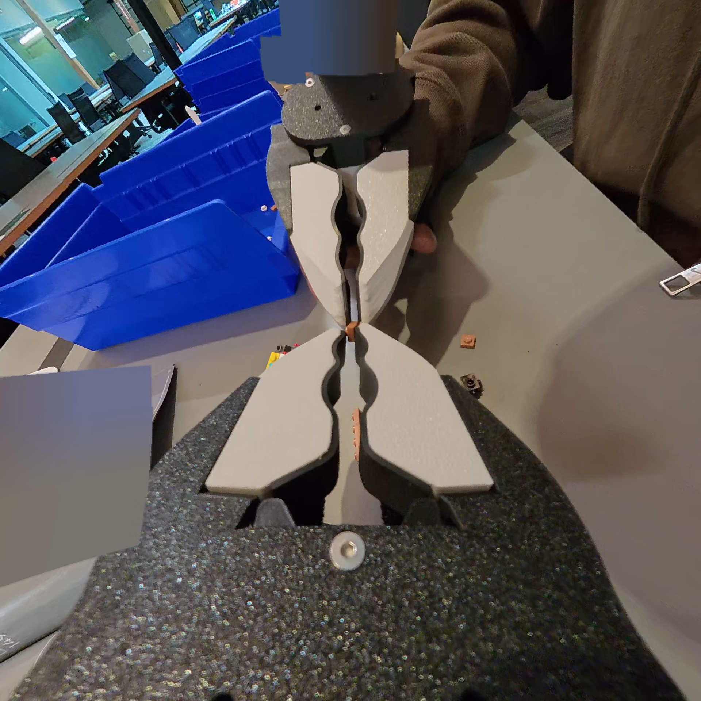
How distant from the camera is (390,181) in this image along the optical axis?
5.85 inches

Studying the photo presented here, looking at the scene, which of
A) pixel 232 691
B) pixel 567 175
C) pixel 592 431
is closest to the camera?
pixel 232 691

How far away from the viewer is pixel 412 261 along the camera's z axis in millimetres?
244

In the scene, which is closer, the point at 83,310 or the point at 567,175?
the point at 567,175

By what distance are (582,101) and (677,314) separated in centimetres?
17.5

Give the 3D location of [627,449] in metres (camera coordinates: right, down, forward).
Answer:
(0.125, 0.045, 0.133)

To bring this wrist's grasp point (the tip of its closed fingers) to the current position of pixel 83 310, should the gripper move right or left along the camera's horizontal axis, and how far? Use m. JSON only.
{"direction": "left", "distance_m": 0.250}

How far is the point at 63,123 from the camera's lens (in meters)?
3.646

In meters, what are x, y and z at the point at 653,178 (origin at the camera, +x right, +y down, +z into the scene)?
(0.172, -0.098, 0.167)

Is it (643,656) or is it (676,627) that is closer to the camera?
(643,656)

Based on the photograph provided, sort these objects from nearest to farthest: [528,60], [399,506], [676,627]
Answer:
1. [399,506]
2. [676,627]
3. [528,60]

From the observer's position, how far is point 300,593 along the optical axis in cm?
4.5

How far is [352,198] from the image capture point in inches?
7.09

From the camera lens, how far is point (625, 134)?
0.184 m

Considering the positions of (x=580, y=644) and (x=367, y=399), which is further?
(x=367, y=399)

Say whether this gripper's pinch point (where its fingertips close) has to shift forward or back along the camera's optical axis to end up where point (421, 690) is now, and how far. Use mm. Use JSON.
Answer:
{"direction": "back", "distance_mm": 107}

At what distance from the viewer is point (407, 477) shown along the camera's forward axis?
65 millimetres

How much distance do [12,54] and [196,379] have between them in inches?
309.51

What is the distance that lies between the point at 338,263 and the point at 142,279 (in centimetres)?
19.7

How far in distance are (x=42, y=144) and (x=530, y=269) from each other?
5630 millimetres

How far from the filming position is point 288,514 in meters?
0.058

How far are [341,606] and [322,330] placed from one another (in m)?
0.203

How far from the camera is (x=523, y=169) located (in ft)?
0.844

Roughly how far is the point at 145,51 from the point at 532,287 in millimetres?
7139

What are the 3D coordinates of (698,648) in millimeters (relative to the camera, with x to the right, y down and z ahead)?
(117, 100, 99)

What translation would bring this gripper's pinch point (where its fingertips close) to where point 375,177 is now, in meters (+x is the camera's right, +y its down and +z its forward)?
(0.014, -0.079, 0.006)

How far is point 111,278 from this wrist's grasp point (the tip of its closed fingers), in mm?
224
